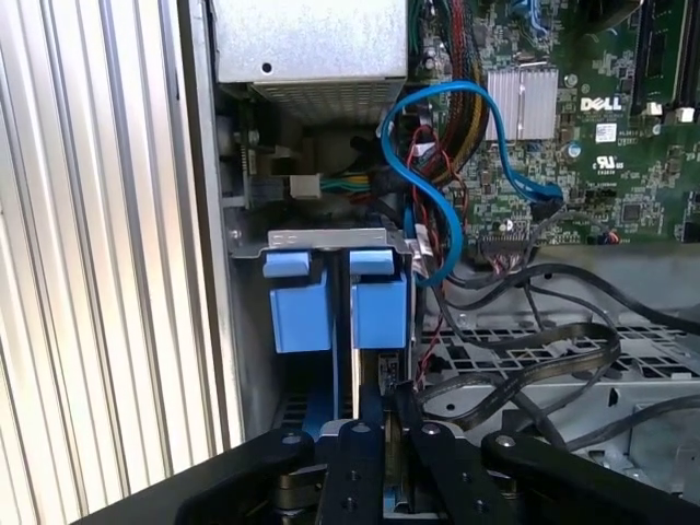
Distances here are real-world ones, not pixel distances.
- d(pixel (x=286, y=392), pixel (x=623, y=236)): 0.253 meters
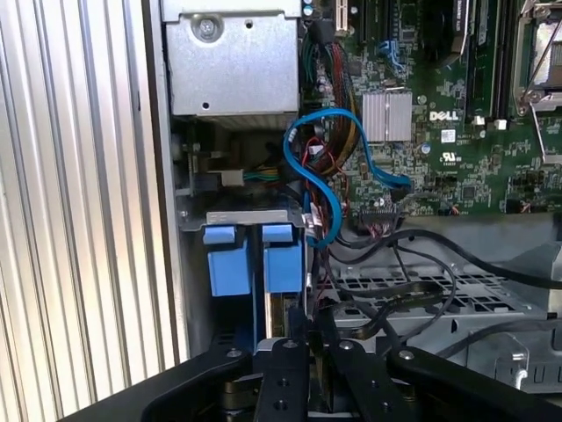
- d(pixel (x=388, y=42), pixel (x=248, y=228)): 0.210 meters
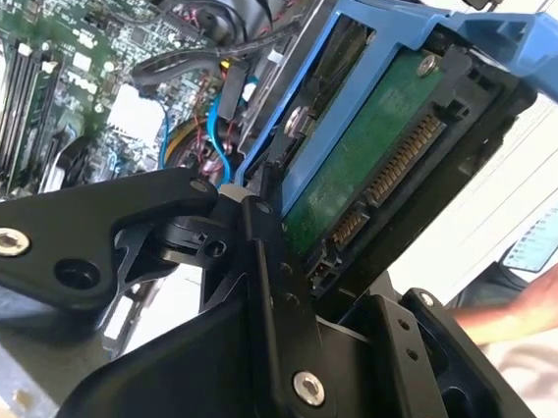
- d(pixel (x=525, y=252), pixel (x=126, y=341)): 0.587 meters
